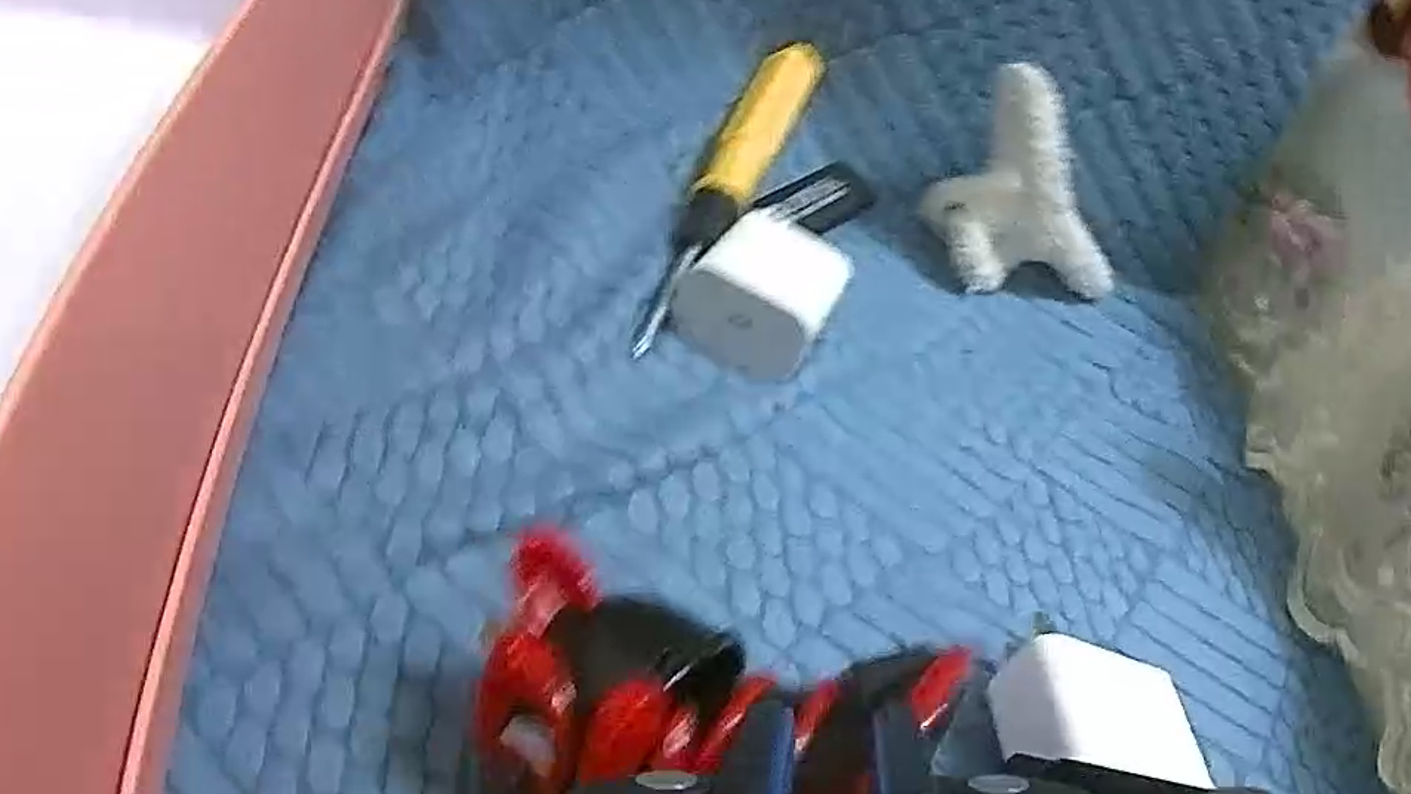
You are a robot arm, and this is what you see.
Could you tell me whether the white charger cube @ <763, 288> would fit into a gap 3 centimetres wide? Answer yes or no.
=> No
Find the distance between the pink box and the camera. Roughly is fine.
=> 31 centimetres
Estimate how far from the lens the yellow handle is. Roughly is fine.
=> 41 centimetres
